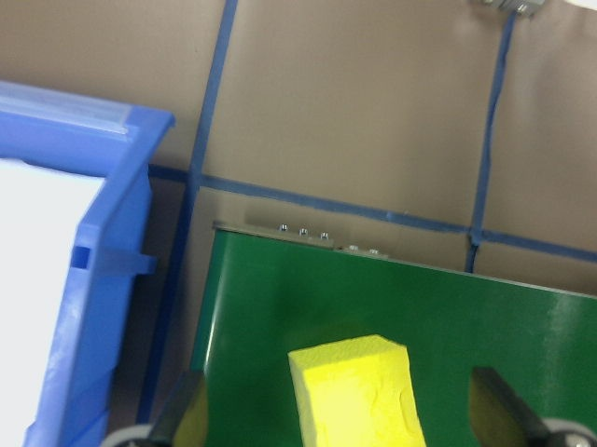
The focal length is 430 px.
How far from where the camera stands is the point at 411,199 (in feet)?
1.178

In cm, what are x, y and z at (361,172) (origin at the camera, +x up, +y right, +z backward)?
(4.3, 4.9, -35.6)

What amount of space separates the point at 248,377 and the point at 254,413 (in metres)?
0.022

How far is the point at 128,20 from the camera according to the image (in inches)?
13.59

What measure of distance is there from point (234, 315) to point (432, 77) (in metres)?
0.259

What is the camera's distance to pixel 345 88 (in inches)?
14.17

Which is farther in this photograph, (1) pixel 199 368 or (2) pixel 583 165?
(2) pixel 583 165

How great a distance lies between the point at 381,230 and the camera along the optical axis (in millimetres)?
354

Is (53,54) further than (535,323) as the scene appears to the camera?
Yes

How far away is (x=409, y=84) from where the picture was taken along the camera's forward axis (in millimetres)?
366

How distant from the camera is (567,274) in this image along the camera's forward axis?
0.368 m

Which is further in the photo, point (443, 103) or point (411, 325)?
point (443, 103)

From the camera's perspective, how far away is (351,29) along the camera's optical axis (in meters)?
0.364

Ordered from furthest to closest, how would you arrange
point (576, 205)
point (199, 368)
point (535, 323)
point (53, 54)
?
point (576, 205), point (53, 54), point (535, 323), point (199, 368)

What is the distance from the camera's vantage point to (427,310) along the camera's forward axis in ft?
0.925

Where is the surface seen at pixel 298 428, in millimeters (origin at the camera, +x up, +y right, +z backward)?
(-126, -2, -266)

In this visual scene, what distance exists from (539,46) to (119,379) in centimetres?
44.8

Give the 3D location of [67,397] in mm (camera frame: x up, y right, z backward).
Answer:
(-81, -109, -201)

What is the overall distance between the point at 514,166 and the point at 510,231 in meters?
0.057

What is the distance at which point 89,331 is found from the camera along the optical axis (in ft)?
0.764

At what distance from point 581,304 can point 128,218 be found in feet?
1.008

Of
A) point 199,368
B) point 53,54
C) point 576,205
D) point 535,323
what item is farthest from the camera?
point 576,205

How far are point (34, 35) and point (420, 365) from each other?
37.8 cm
